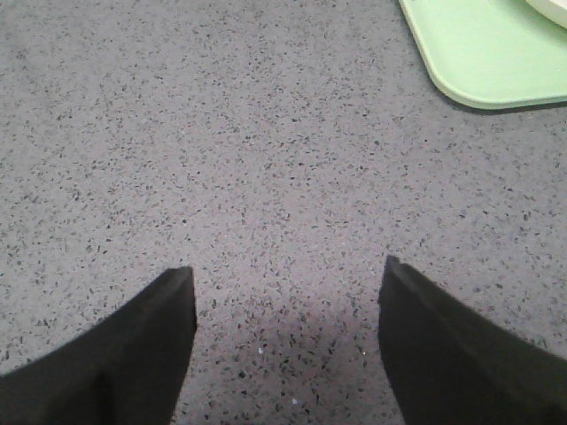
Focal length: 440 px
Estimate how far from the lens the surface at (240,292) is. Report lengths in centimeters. That's 22.1 cm.
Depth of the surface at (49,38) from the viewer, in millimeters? Its depth is about 322 mm.
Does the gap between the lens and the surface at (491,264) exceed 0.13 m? Yes.
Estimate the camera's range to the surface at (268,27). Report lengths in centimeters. About 32.4 cm.
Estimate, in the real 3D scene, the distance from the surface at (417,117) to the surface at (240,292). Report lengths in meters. Roughly 0.155 m in a straight line.
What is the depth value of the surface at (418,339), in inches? Its depth is about 3.5 in.
